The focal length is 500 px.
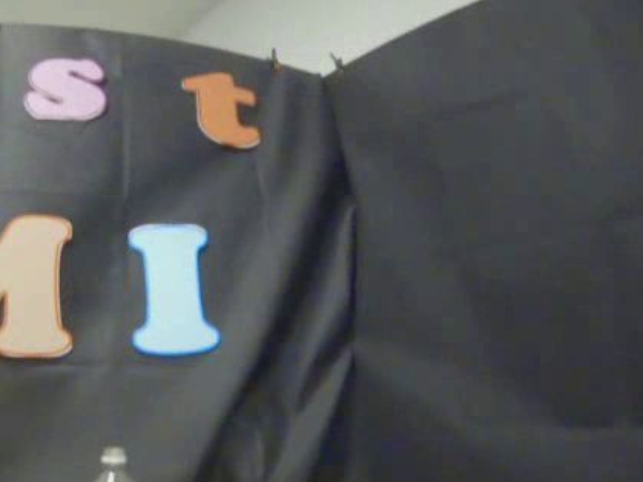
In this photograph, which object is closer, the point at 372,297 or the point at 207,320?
the point at 207,320

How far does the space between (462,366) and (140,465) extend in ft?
2.05

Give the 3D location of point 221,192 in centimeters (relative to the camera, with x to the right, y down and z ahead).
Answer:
(-20.8, -12.0, 108.4)

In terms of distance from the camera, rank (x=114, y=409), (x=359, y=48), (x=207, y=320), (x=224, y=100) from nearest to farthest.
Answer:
(x=114, y=409) < (x=207, y=320) < (x=224, y=100) < (x=359, y=48)

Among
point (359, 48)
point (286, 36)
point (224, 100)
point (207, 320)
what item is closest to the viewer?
point (207, 320)

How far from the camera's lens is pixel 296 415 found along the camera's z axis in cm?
90.8

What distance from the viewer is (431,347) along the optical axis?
96.4 cm

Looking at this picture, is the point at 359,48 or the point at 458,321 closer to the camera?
the point at 458,321

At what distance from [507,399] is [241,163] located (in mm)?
791

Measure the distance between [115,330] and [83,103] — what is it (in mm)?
617

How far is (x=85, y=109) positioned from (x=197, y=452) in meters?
0.87

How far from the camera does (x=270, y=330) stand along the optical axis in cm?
95.6

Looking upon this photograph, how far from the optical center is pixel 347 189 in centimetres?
126.7

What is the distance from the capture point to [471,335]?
0.92 metres

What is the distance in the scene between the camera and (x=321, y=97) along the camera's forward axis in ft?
4.64

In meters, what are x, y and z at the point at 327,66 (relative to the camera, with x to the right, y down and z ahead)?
(0.081, -0.626, 1.522)

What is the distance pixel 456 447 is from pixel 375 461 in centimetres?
18.4

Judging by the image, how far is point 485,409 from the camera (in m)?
0.83

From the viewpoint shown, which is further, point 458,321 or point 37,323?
point 458,321

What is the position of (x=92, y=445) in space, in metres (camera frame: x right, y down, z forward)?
(-0.366, 0.389, 0.700)

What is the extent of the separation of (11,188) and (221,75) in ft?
2.26

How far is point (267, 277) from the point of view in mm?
1007

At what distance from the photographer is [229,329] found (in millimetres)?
922
